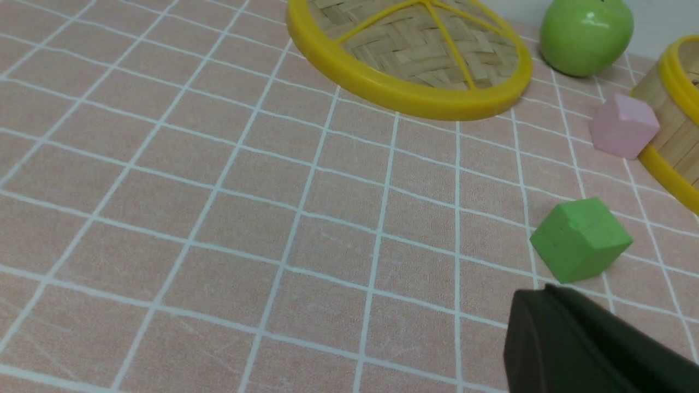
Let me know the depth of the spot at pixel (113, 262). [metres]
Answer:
0.228
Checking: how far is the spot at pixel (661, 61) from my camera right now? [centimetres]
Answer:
41.3
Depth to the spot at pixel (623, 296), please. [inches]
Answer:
11.8
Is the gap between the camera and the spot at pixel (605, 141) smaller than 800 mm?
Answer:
Yes.
